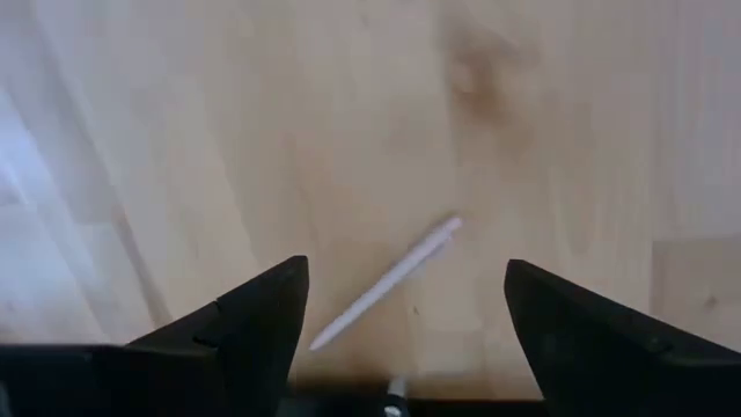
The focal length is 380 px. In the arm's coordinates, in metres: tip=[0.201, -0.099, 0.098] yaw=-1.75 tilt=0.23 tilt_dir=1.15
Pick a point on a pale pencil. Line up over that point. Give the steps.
Pale pencil: pixel (388, 282)
Where the gripper would land: (436, 191)
Offset right in the picture ≈ -0.028 m
Offset up in the picture ≈ -0.060 m
Picture right, in the arm's axes = (cos(yaw), sin(yaw)) = (cos(-1.75), sin(-1.75)) = (-0.178, -0.984)
Picture up, in the arm's axes = (-sin(yaw), cos(yaw)) = (0.984, -0.178)
Move = offset right · picture right + offset up · picture up = -0.028 · (-0.178, -0.984) + (-0.060) · (0.984, -0.178) = (-0.054, 0.038) m
New position = tip + move = (0.201, -0.099) + (-0.054, 0.038) = (0.147, -0.061) m
Distance to move = √((-0.054)² + 0.038²) = 0.066 m
Lined up before moving (within 0.02 m)? 0.066 ≥ 0.02, so no
